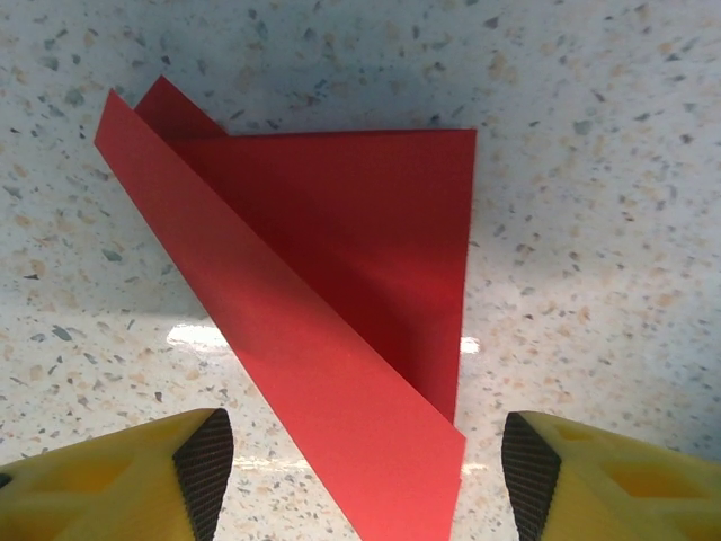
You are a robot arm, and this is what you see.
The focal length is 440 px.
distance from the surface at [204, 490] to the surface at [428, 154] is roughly 8.1 centimetres
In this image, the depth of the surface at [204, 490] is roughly 7.9 centimetres.
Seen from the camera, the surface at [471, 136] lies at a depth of 9.8 centimetres.
